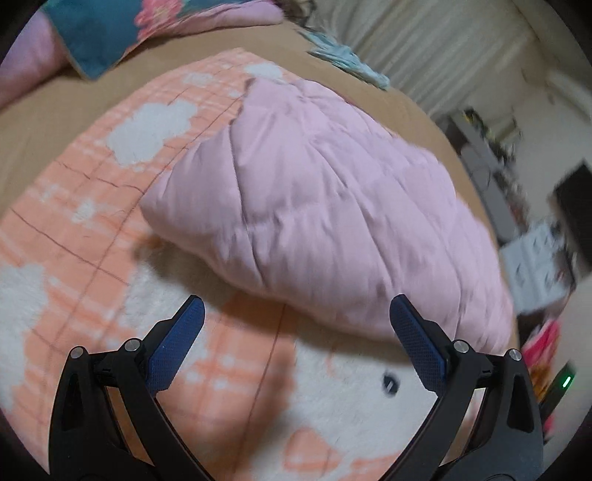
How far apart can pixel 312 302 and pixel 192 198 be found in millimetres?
90

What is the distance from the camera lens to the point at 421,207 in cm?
17.5

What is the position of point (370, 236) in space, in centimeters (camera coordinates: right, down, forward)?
(4.6, 0.0, 13.5)

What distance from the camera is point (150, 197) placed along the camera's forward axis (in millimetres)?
111

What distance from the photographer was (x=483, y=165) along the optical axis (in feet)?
4.792

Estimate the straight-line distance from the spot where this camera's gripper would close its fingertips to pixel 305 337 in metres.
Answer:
0.072

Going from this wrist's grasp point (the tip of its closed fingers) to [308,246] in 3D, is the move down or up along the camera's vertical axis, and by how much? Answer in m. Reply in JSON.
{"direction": "up", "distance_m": 0.029}

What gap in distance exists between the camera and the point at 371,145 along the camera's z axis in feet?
0.687

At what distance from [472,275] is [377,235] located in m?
0.141

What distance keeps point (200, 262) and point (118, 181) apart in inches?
4.57

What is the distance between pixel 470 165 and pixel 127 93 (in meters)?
2.370

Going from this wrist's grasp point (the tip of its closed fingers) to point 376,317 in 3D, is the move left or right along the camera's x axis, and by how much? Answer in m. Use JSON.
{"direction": "right", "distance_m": 0.056}

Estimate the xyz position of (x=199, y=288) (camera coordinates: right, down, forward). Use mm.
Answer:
(-73, 40, 159)

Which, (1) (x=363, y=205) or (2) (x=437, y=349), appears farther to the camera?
(1) (x=363, y=205)

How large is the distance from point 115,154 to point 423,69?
9.181 ft

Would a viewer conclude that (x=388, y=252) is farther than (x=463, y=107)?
No

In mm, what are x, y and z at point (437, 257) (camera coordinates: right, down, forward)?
(112, 17, 155)

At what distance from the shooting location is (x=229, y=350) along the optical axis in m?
0.147

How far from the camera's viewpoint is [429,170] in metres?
0.241

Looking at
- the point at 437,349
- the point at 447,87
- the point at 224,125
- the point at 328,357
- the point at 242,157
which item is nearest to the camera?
the point at 437,349

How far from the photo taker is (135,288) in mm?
133

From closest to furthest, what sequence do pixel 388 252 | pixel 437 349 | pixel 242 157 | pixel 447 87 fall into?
pixel 437 349, pixel 242 157, pixel 388 252, pixel 447 87

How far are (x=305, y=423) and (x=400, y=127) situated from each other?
79.8 centimetres

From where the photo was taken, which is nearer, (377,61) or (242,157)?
(242,157)

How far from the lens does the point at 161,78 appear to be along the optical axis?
26.2 centimetres

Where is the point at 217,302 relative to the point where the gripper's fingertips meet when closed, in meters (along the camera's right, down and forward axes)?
(-0.059, 0.016, 0.031)

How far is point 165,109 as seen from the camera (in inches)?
9.23
